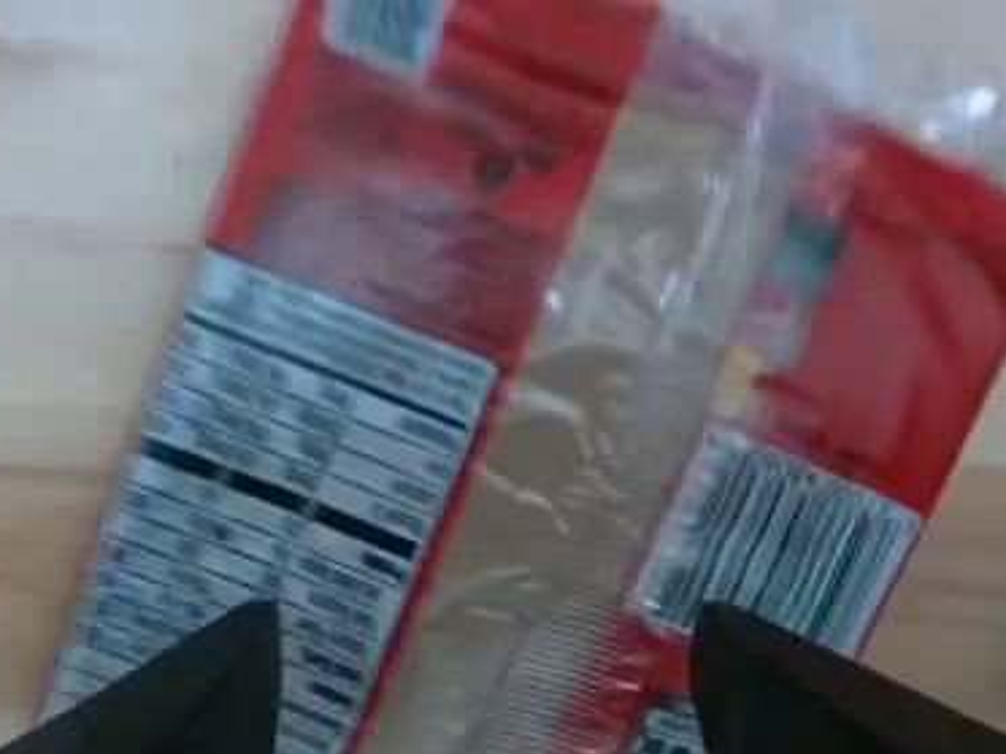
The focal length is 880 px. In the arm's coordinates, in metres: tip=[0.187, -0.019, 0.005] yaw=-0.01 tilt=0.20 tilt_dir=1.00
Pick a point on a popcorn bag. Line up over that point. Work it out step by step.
Popcorn bag: at (542, 431)
Going straight down, the gripper lands at: (481, 627)
Error right in the image ≈ 0.007 m
Error up in the image ≈ 0.025 m
Image right, in the arm's axes = (cos(yaw), sin(yaw)) = (cos(-0.01), sin(-0.01)) = (1.000, -0.010)
Image up, in the arm's axes = (-sin(yaw), cos(yaw)) = (0.010, 1.000)
Move = error right × image right + error up × image up = 0.007 × (1.000, -0.010) + 0.025 × (0.010, 1.000) = (0.007, 0.025) m
New position = tip + move = (0.187, -0.019) + (0.007, 0.025) = (0.194, 0.006) m
Length of the move = √(0.007² + 0.025²) = 0.026 m
Lined up to begin with (within 0.02 m)? 0.026 ≥ 0.02, so no
